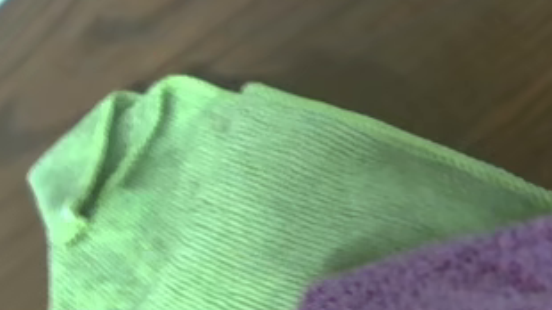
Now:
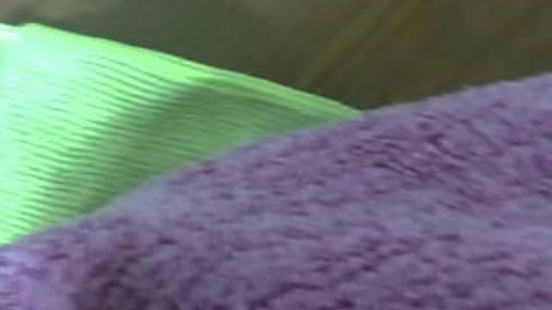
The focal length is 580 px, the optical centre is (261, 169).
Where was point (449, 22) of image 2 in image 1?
out of view
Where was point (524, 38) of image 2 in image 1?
out of view
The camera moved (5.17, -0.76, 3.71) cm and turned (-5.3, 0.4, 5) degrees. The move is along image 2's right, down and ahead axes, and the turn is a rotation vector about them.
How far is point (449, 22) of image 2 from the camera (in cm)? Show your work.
Same point in image 1: out of view, so can't triangulate
Estimated depth: about 13.6 cm
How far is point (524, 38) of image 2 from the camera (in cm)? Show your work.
Same point in image 1: out of view, so can't triangulate
Estimated depth: about 12.8 cm
